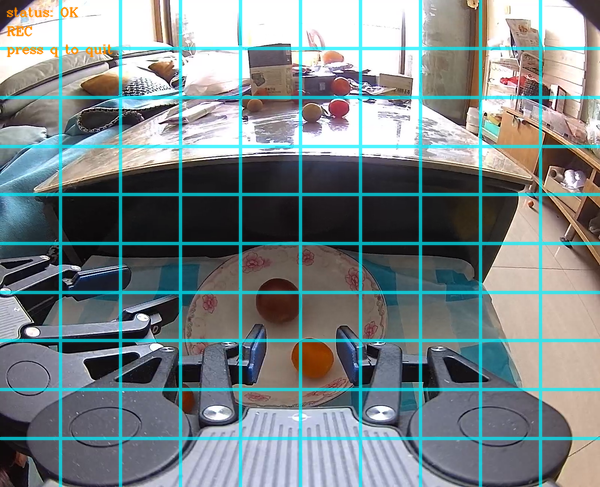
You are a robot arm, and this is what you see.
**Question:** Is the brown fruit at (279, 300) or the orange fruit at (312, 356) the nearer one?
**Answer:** The orange fruit

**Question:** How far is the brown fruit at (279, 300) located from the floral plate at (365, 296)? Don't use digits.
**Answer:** Eight centimetres

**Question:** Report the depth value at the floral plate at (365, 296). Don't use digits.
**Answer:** Twenty-six centimetres

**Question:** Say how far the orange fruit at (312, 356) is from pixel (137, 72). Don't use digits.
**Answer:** One hundred forty-eight centimetres

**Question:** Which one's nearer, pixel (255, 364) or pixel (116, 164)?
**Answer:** Pixel (255, 364)

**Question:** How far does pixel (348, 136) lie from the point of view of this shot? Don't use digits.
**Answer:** Twenty-seven centimetres

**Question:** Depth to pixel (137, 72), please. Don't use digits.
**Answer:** Ninety-three centimetres

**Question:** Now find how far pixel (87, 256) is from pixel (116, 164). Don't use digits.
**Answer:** Twenty centimetres

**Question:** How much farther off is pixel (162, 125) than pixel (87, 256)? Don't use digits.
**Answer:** Six centimetres

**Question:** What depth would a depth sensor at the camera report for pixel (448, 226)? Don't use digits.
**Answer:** Twenty-eight centimetres

